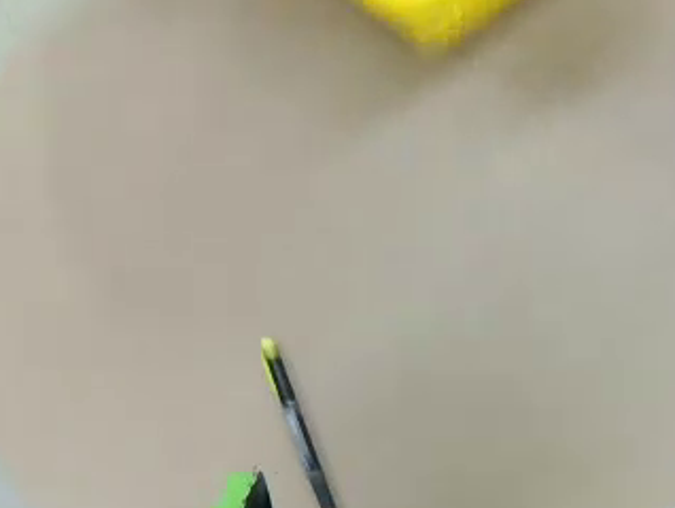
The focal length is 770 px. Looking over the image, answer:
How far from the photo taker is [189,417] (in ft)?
1.771

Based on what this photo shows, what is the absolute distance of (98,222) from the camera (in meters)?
0.561

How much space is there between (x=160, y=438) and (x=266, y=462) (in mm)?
81

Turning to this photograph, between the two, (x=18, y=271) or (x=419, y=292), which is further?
(x=18, y=271)

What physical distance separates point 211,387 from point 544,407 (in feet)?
0.762

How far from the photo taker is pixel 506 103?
0.515 meters

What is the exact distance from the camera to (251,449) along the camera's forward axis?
53.1 cm

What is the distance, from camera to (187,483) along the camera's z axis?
0.538 meters

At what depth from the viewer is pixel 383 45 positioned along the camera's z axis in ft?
1.749

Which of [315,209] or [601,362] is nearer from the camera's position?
[601,362]

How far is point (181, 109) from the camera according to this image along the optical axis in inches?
21.86

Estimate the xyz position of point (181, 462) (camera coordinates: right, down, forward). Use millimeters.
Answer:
(-115, 150, 539)

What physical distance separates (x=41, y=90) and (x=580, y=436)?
1.583 feet

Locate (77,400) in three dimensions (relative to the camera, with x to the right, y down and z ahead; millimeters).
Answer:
(-199, 110, 556)

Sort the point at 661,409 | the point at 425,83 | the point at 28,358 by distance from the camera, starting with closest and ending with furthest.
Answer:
the point at 661,409 → the point at 425,83 → the point at 28,358

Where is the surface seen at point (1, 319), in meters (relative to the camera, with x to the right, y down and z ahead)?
(-0.268, 0.052, 0.572)

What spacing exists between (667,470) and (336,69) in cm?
36.6

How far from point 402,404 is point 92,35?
1.208ft

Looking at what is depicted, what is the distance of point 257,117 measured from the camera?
545 millimetres

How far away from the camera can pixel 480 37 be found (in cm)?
52.2

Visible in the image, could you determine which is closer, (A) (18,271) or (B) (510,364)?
(B) (510,364)

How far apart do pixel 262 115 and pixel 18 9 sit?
0.416 m

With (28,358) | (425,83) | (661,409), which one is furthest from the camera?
(28,358)
